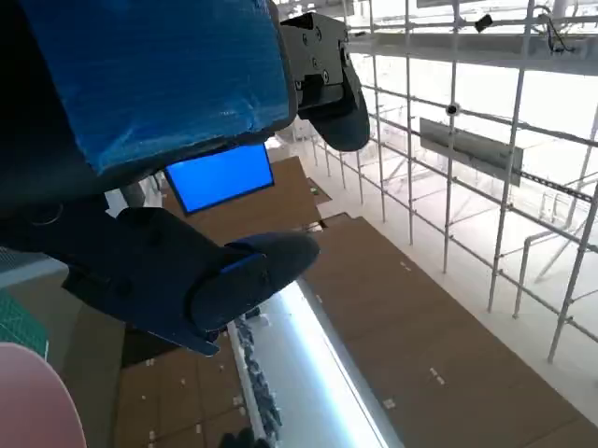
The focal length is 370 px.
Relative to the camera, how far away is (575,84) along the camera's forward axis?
221.8 cm

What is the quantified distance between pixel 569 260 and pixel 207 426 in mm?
2747

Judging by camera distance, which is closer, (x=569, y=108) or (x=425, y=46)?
(x=569, y=108)

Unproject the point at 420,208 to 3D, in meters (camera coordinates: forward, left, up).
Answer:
(3.923, -1.318, 0.192)

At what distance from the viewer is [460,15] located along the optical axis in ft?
9.084

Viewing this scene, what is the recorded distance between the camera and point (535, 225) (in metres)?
2.801

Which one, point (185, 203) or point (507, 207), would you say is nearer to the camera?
point (185, 203)

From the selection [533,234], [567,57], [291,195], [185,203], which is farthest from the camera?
[291,195]

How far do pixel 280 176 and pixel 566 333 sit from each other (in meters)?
2.883

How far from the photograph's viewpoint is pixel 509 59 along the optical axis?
244.4 cm

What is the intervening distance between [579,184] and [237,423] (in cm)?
274.3

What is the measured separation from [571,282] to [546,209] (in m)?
0.559

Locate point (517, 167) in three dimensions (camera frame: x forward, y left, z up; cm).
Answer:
(277.0, -167.1, 45.0)

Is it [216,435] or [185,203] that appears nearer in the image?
[185,203]

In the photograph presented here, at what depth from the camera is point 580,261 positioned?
8.043 feet

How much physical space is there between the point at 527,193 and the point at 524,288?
0.735 meters

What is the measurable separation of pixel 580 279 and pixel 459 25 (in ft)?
6.733

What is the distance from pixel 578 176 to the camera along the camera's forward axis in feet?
7.897

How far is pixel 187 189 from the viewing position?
4.697ft

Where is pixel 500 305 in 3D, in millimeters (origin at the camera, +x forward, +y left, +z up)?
(2923, -1627, -637)

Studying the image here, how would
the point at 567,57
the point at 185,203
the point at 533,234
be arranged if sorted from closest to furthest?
the point at 185,203
the point at 567,57
the point at 533,234

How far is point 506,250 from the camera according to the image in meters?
3.014

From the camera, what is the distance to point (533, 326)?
2.650m
